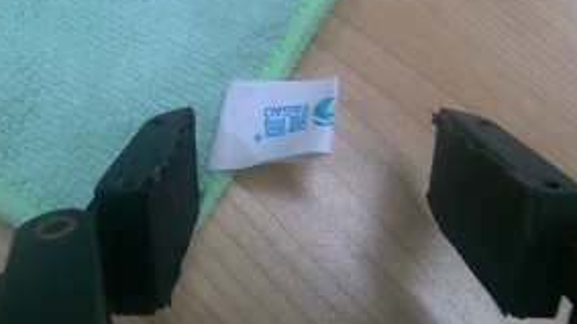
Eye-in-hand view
* **the small white care label @ [278, 115]_width:** 2 cm.
* **the small white care label @ [278, 115] length estimate:** 3 cm.
